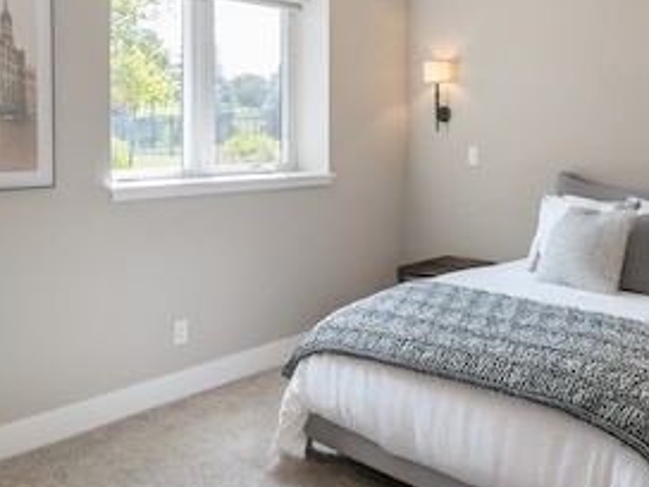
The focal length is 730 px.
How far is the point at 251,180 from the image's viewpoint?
3.87 meters

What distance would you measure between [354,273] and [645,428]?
2.65 meters

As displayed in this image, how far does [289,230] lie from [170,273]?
790 mm

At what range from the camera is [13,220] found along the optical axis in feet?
9.83

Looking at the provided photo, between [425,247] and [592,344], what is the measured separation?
2446mm

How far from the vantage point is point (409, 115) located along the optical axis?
15.6ft

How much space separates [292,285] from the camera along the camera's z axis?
417 centimetres

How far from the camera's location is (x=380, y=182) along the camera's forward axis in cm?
464

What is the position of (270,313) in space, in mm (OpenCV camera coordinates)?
(-287, 367, 4088)

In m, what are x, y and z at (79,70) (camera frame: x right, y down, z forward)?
(-1.05, -0.75, 3.12)

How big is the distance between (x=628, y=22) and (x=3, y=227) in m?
3.17

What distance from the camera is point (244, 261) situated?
3915 millimetres

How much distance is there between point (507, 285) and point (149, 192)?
1.68 m

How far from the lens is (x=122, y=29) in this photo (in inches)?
134

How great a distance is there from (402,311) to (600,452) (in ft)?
3.04

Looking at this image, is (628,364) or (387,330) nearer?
(628,364)

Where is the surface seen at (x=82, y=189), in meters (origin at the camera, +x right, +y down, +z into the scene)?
(-1.04, -0.24, 3.20)

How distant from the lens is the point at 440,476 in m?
2.52

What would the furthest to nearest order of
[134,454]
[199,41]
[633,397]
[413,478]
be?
[199,41] → [134,454] → [413,478] → [633,397]

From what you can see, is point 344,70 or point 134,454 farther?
point 344,70

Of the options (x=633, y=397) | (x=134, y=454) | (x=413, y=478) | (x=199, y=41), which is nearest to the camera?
(x=633, y=397)

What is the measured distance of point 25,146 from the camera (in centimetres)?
297

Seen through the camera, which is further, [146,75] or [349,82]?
[349,82]
